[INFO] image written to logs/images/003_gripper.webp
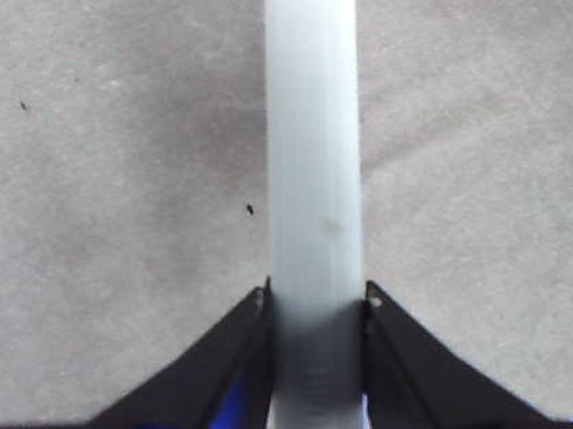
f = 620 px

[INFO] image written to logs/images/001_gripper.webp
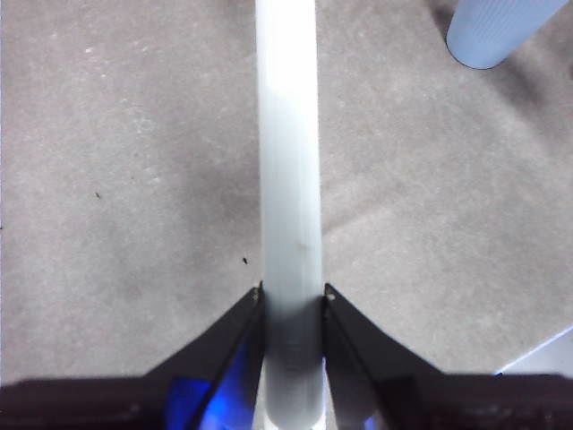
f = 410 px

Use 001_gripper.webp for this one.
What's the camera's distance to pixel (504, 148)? 350 millimeters
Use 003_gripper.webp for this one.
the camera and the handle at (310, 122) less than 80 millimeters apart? No
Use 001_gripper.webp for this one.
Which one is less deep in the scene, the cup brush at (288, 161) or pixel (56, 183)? The cup brush at (288, 161)
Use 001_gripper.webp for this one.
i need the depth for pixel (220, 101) 351 millimeters
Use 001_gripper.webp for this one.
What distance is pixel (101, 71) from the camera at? 355 millimeters
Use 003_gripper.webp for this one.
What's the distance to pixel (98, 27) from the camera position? 333 millimeters
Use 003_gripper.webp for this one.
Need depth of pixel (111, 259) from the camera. 305 millimeters
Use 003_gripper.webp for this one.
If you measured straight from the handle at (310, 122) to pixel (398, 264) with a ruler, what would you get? 202 millimeters
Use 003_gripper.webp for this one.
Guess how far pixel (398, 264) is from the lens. 305 millimeters
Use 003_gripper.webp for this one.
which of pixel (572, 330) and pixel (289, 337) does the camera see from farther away Pixel (572, 330)
